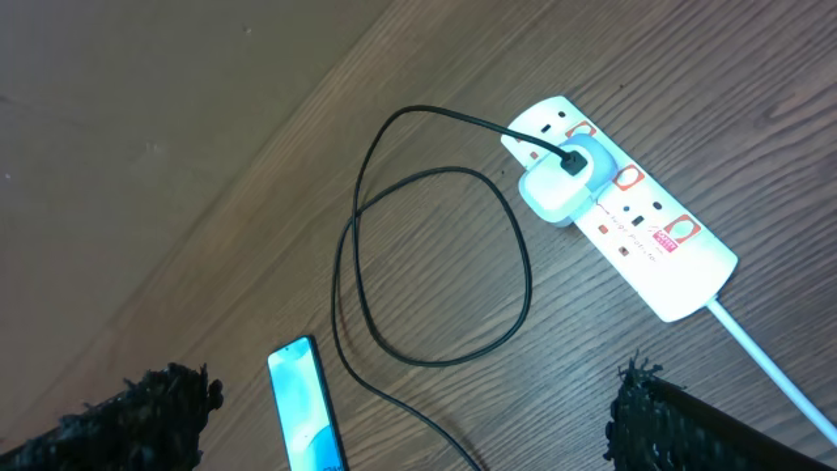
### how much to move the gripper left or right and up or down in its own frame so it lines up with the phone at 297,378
left: 0.136 m, down: 0.281 m

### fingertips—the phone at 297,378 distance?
0.432 m

